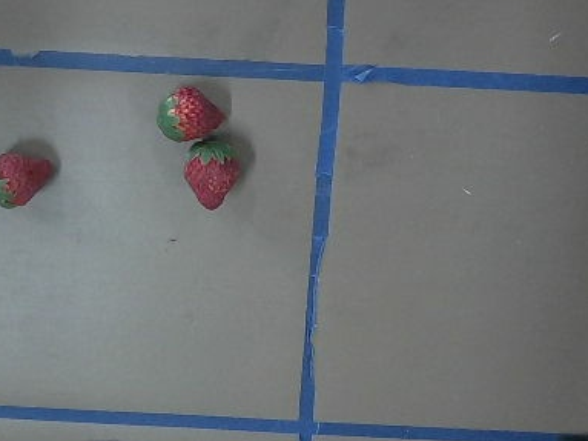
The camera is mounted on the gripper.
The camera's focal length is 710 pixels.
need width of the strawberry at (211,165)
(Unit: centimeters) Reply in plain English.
Approximately 3.1 centimetres.
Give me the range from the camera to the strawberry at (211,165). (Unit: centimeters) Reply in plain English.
40.6 centimetres, roughly.
